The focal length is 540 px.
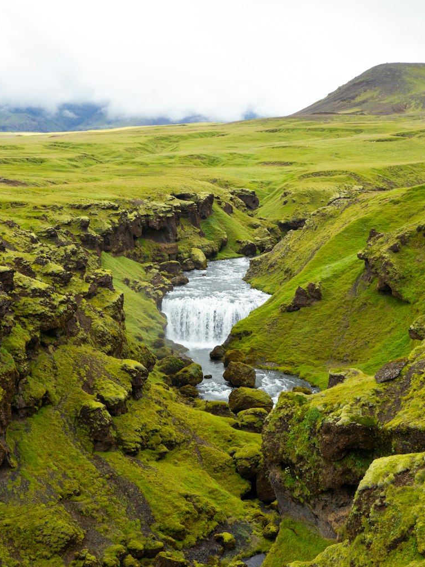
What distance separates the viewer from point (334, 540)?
82.2 ft

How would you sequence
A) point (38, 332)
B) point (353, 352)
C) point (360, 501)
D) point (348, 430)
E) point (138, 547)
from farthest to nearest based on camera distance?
point (353, 352) > point (38, 332) > point (138, 547) > point (348, 430) > point (360, 501)

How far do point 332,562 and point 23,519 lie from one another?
21217 millimetres

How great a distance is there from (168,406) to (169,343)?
25172 millimetres

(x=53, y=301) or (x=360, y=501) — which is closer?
(x=360, y=501)

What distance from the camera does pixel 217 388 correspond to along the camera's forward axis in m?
61.5

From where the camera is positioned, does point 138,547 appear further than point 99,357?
No

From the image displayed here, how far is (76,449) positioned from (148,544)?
860 cm

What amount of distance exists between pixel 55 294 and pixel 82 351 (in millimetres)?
5411

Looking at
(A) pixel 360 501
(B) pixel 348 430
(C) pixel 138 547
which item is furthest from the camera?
(C) pixel 138 547

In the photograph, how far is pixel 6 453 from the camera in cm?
3485

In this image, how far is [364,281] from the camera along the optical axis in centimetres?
6883

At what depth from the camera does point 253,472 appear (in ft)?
142

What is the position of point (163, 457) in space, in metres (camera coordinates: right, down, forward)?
(-3.94, 14.00, 42.74)

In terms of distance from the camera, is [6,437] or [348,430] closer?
[348,430]

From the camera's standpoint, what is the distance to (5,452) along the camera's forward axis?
34.6 metres

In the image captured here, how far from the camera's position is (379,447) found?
985 inches

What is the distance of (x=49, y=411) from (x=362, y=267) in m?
46.3

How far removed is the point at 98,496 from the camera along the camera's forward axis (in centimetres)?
3632

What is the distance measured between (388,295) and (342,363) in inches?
401

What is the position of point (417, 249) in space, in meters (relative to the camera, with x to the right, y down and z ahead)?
(24.59, -4.04, 64.47)

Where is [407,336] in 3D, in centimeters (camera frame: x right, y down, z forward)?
(2078, 569, 5688)

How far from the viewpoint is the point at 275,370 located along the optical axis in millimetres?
66034
